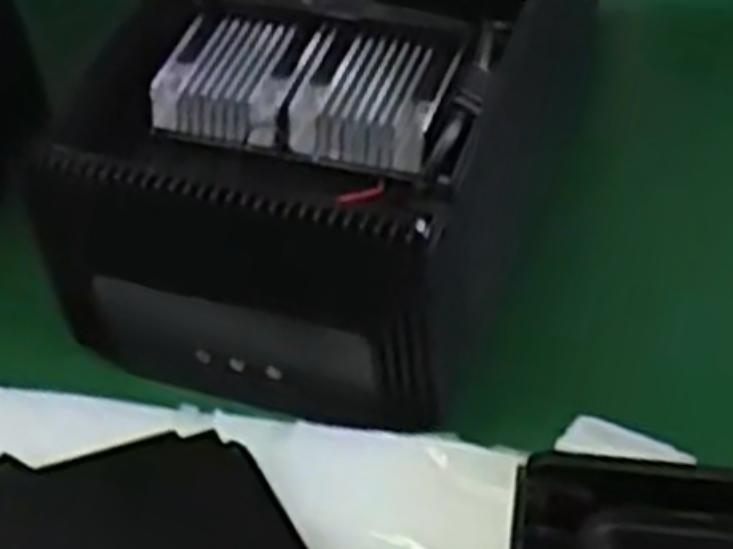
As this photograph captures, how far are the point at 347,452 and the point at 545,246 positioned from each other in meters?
0.280

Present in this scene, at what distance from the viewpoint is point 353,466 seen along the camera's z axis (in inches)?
21.76

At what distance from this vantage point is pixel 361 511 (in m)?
0.534

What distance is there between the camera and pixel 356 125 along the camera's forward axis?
0.574m

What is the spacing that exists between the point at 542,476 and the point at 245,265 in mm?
229

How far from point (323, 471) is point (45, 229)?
6.84 inches

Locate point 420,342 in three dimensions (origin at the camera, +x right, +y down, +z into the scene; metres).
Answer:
(0.023, 0.029, 0.527)

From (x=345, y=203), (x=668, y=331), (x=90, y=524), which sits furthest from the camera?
(x=668, y=331)

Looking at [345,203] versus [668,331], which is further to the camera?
[668,331]

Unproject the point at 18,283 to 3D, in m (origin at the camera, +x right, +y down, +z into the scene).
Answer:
(-0.180, 0.005, 0.635)

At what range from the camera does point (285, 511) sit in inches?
20.92

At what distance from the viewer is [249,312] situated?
22.57 inches

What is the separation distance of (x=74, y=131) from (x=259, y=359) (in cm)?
14.2

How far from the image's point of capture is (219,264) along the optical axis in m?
0.572

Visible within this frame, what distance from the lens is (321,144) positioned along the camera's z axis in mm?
574

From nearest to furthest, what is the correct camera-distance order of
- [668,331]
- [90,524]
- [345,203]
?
[90,524], [345,203], [668,331]

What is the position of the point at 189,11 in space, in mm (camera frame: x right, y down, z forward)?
(-92, -136, 633)

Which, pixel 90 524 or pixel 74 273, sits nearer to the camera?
pixel 90 524

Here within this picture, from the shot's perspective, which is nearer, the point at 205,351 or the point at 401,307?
the point at 401,307

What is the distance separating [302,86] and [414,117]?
0.194ft

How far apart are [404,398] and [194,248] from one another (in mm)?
120

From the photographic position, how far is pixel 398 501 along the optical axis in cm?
53.8

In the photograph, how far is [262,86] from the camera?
595 mm
